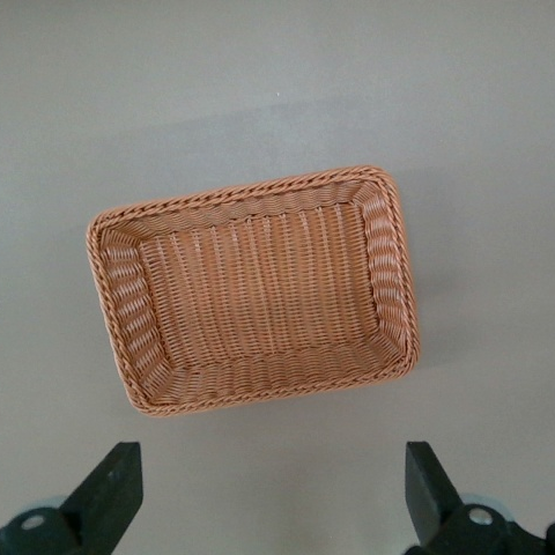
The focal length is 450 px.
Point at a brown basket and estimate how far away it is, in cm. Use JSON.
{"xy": [259, 291], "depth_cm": 55.4}
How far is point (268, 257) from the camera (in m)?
0.547
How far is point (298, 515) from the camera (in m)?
0.604
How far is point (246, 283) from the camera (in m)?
0.552
